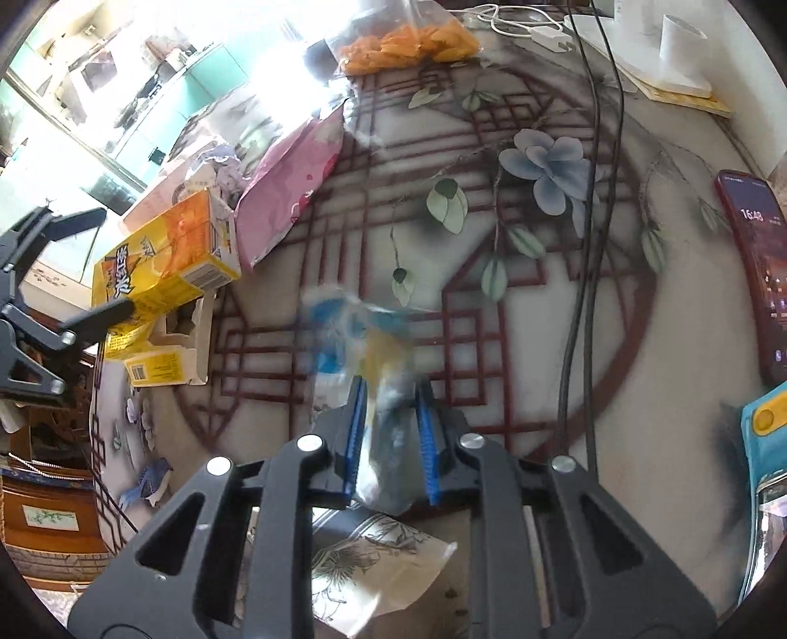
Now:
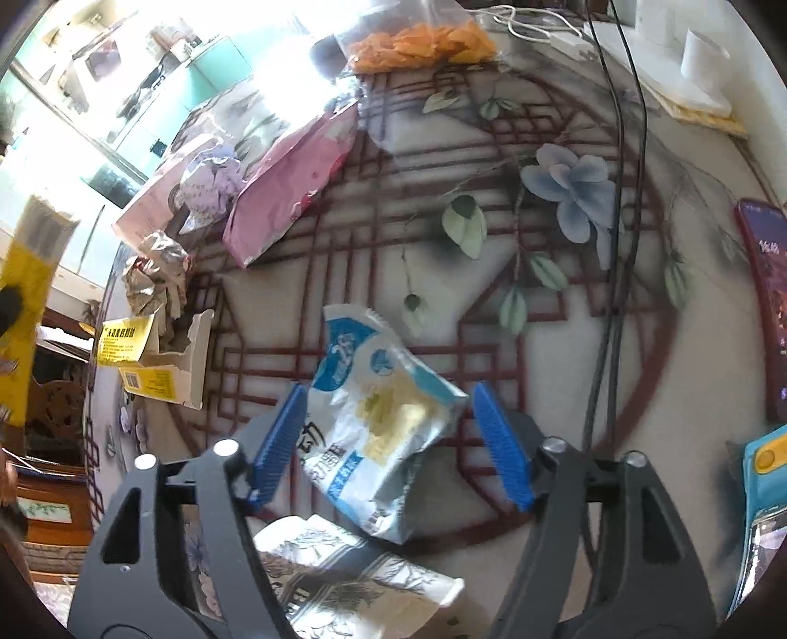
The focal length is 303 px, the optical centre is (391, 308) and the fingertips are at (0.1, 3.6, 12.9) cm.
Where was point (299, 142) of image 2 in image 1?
[292, 146]
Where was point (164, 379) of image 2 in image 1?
[171, 361]
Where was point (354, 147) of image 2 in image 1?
[343, 146]
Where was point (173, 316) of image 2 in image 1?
[177, 305]
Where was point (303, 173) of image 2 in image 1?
[299, 175]
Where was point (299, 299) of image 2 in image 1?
[296, 279]
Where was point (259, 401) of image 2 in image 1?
[260, 376]
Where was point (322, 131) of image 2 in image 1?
[312, 135]
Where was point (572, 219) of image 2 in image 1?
[548, 194]
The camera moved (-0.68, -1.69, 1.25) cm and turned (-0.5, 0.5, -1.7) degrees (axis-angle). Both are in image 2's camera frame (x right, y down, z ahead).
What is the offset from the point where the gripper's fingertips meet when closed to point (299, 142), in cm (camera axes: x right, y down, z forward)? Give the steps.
Same point in image 1: (292, 146)
Lens distortion: too large to triangulate
Depth by eye: about 18.8 cm
Right of the camera: about -6.7 cm
Down from the camera: about -12.0 cm
From the fingertips = (right, down, depth) - fingertips = (-6.7, -12.0, 18.8) - (0.1, 3.6, 12.9) = (-6.8, -15.6, 5.9) cm
Is that point where the fingertips would close? no
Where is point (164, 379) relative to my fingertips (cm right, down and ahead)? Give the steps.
Same point in image 1: (171, 361)
Lens distortion: too large to triangulate
Depth by eye: about 18.1 cm
Right of the camera: about -17.6 cm
Down from the camera: about 5.5 cm
From the fingertips = (right, down, depth) - fingertips = (-17.6, 5.5, 18.1) - (0.1, 3.6, 12.9) = (-17.7, 1.9, 5.2) cm
Is that point where the fingertips would close? no
